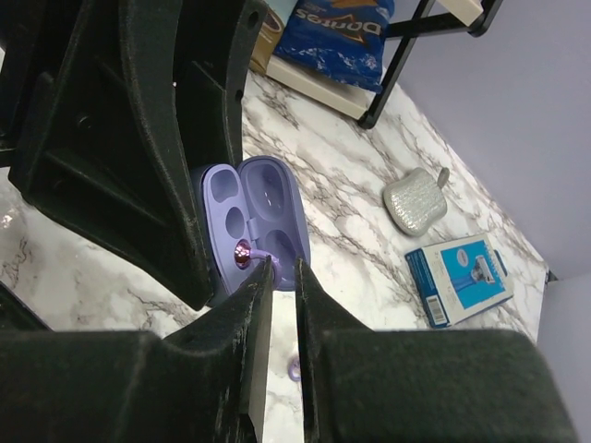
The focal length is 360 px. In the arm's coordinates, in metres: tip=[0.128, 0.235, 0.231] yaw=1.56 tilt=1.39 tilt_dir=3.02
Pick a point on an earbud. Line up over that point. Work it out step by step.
Earbud: pixel (245, 254)
Where the gripper would land: (163, 348)
Error right in the picture ~ -0.013 m (as if seen from straight overhead; perspective puts the point's pixel right of the landing spot)
Error up in the picture ~ 0.009 m
Picture right, in the arm's axes = (cos(yaw), sin(yaw)) = (cos(1.56), sin(1.56)) = (0.011, 1.000)
Picture up, in the arm's axes = (-sin(yaw), cos(yaw)) = (-1.000, 0.011)
Move = error right * picture right + error up * picture up = -0.013 * (0.011, 1.000) + 0.009 * (-1.000, 0.011) = (-0.009, -0.013) m
Target = tip + move = (0.128, 0.235) + (-0.009, -0.013) = (0.119, 0.222) m
Distance to move = sqrt((-0.009)**2 + (-0.013)**2) = 0.016 m
Already lined up (within 0.02 m)? 0.016 < 0.02, so yes
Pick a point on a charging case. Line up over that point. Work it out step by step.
Charging case: pixel (251, 203)
Where the gripper would land: (163, 348)
Error right in the picture ~ -0.013 m (as if seen from straight overhead; perspective puts the point's pixel right of the landing spot)
Error up in the picture ~ 0.031 m
Picture right, in the arm's axes = (cos(yaw), sin(yaw)) = (cos(1.56), sin(1.56)) = (0.011, 1.000)
Picture up, in the arm's axes = (-sin(yaw), cos(yaw)) = (-1.000, 0.011)
Move = error right * picture right + error up * picture up = -0.013 * (0.011, 1.000) + 0.031 * (-1.000, 0.011) = (-0.031, -0.013) m
Target = tip + move = (0.128, 0.235) + (-0.031, -0.013) = (0.097, 0.222) m
Distance to move = sqrt((-0.031)**2 + (-0.013)**2) = 0.034 m
Already lined up (within 0.02 m)? 0.034 >= 0.02, so no
